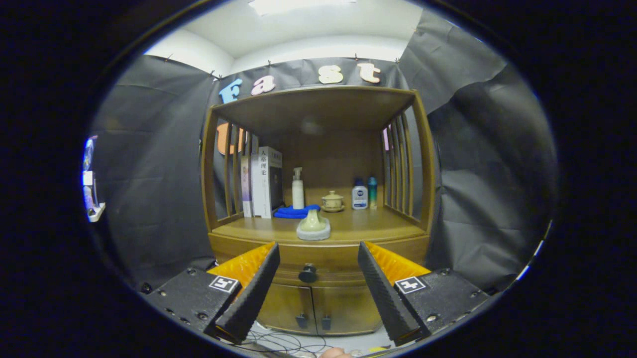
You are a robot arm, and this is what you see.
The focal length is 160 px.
1. How far is the small lidded cup from where the picture was taken?
The small lidded cup is at a depth of 579 mm.
2. Can the camera see the wooden cabinet right now?
yes
3. What is the direct line distance between the surface at (x=242, y=182) and the surface at (x=274, y=165)?
The real-world distance between the surface at (x=242, y=182) and the surface at (x=274, y=165) is approximately 137 mm.
4. how far away is the surface at (x=215, y=206) from the blue cloth @ (x=296, y=211)
Measured in 3D, the distance from the blue cloth @ (x=296, y=211) to the surface at (x=215, y=206) is 265 mm.
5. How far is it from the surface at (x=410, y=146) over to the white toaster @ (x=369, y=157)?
I don't see the white toaster anywhere in the frame.
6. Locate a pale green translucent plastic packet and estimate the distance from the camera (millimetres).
There isn't a pale green translucent plastic packet in this view.
